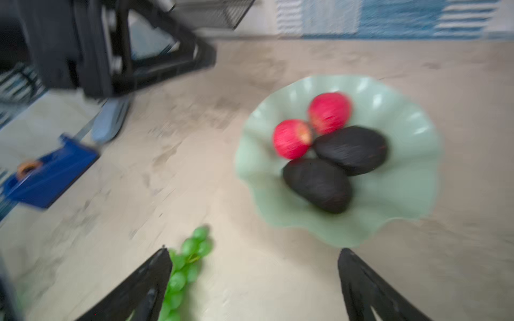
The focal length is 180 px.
1. The mint-green fruit bowl @ (x=395, y=192) would end up on which side, right or left, if the picture were turned through 180°?
left
2. To close the sideways distance to the dark avocado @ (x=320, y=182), should the arm shift right or left as seen by the wrist camera?
right
3. Which side of the frame, left or right, is free of the mint-green fruit bowl @ (x=395, y=192)?
left
